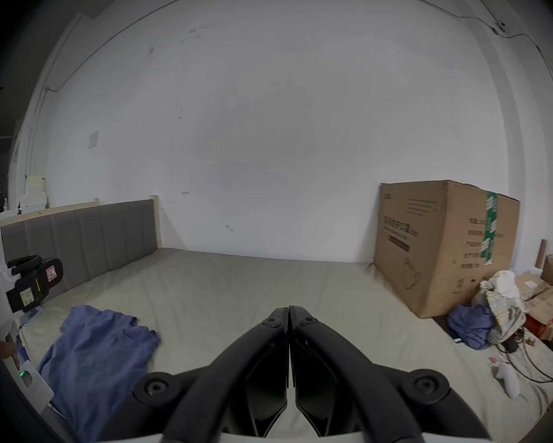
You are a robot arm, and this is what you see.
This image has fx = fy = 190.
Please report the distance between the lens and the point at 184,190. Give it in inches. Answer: Its depth is about 47.6 inches.
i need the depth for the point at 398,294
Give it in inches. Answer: Looks like 27.3 inches.
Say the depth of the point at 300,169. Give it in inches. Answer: Estimated at 42.6 inches.
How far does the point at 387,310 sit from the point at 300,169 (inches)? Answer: The distance is about 33.7 inches.
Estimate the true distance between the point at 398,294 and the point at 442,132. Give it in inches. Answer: It's about 45.2 inches.
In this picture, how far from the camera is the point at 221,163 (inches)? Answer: Maybe 45.0 inches.
